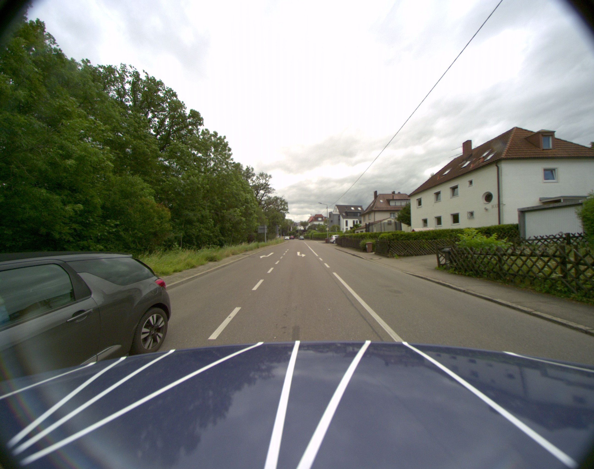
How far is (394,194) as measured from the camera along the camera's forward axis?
48266 millimetres

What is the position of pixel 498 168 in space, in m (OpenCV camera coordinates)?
(16.05, -5.48, 16.73)

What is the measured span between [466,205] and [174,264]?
24.4m

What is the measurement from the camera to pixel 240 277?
8.91m

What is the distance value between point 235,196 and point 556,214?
27116 millimetres

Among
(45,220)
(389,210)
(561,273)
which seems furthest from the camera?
(389,210)

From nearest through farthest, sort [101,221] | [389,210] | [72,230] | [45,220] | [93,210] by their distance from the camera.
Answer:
1. [45,220]
2. [72,230]
3. [93,210]
4. [101,221]
5. [389,210]

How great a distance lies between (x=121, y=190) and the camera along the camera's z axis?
12690 mm

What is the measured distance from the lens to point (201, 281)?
846 cm

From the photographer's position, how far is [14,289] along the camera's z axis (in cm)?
162

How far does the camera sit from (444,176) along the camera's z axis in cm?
2425

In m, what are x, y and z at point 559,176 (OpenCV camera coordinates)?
(20.49, -4.69, 16.33)

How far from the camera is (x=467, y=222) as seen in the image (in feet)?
65.3

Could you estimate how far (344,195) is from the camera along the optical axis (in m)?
25.9

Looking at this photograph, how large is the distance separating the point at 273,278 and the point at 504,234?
1570 cm

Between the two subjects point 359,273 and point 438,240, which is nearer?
point 359,273

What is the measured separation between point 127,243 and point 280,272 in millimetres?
10044

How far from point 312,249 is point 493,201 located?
16871mm

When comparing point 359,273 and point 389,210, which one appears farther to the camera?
point 389,210

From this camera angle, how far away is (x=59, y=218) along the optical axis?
9463 millimetres

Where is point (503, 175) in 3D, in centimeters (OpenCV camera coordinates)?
(1612, -477, 1634)

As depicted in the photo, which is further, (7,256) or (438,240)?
(438,240)

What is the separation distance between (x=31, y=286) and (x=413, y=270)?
36.6 feet
